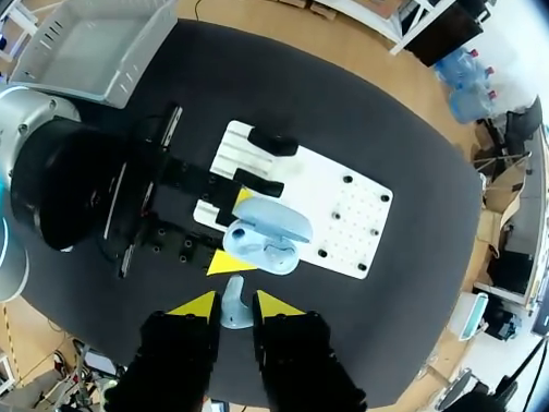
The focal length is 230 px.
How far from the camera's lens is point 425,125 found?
1.298ft

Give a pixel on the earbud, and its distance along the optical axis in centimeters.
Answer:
[233,314], 8.9 centimeters

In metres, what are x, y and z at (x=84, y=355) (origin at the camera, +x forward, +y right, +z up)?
(0.525, -0.726, -0.604)

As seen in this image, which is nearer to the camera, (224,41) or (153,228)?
(153,228)

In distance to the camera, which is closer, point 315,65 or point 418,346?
point 315,65

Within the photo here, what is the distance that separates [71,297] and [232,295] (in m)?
0.406

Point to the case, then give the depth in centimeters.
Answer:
(268,238), 13.9 centimeters

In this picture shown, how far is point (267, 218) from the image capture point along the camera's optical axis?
0.423 ft

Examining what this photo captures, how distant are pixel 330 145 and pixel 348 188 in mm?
73

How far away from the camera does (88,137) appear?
0.268ft

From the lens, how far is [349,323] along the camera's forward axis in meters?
0.362

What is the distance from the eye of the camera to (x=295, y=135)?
0.345 m

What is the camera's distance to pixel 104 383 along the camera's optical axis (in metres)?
0.619

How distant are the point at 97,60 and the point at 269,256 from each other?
0.483m

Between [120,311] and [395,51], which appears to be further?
[395,51]

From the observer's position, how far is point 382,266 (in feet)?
1.221

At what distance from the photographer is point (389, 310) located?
0.378 metres

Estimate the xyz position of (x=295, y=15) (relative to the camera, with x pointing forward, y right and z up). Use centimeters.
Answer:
(113.3, 19.2, 124.9)

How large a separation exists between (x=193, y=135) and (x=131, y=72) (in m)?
0.150
